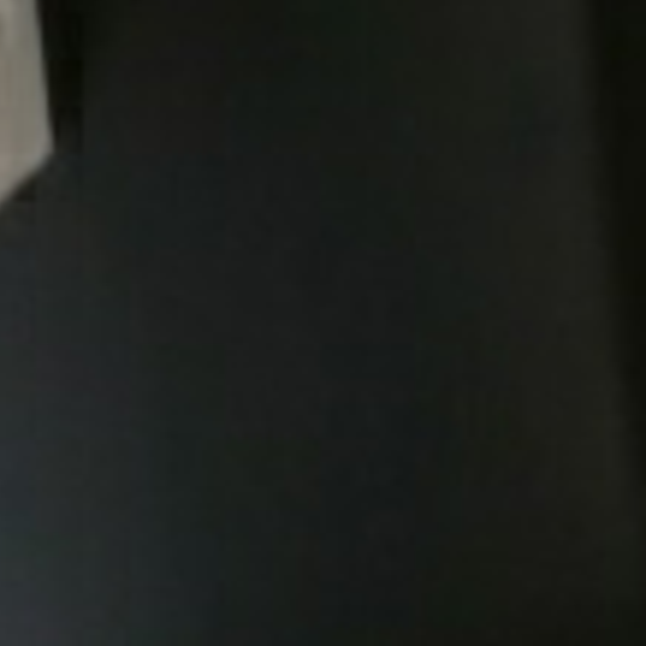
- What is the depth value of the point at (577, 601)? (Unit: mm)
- 153 millimeters
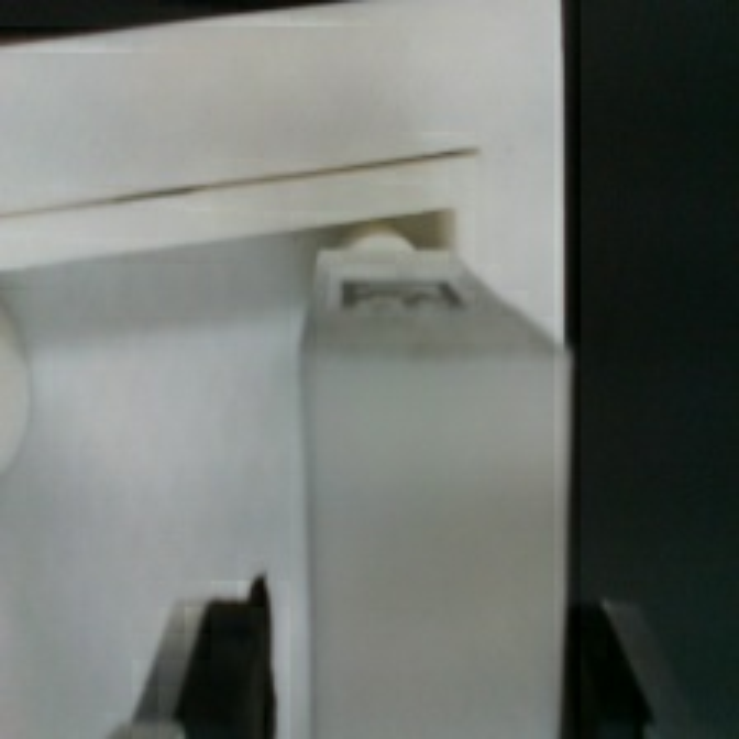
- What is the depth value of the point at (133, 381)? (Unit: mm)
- 154 millimeters
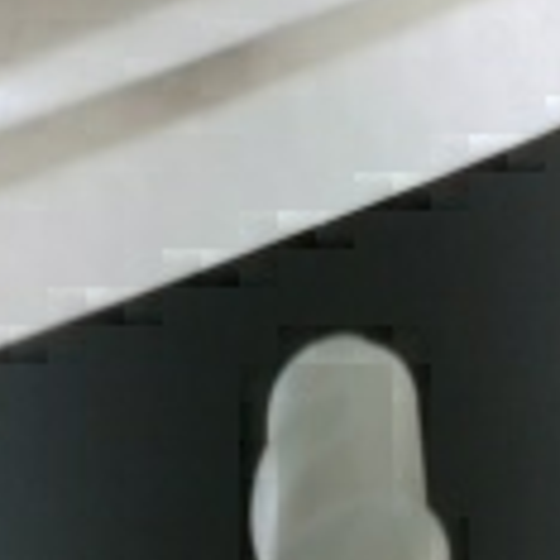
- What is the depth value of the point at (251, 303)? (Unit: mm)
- 195 millimeters
